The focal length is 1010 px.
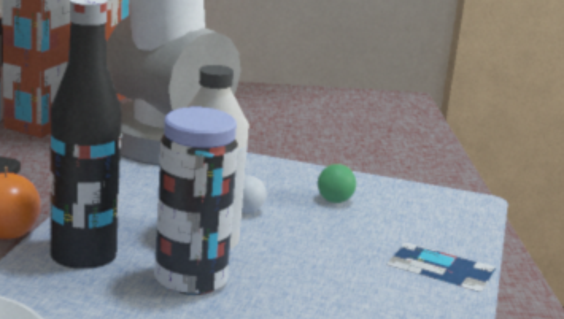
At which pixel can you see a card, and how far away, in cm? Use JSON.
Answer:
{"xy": [442, 267], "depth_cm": 93.2}

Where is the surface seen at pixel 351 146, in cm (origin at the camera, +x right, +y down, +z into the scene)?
(8.1, -1.5, 120.0)

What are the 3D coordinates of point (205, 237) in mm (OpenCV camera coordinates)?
(-62, 63, 816)

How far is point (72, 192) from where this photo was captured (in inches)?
32.90

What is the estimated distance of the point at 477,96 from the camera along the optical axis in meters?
2.554

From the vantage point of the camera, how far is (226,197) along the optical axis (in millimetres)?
815

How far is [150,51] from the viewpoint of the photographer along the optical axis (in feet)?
3.504

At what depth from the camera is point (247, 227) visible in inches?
38.21

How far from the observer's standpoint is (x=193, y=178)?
0.794m

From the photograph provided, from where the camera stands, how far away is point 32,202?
2.903ft

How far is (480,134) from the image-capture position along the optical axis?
2.593 metres

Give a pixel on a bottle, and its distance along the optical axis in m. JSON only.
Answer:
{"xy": [84, 146], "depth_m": 0.820}

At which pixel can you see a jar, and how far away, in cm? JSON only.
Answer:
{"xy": [196, 200], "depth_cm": 80.2}
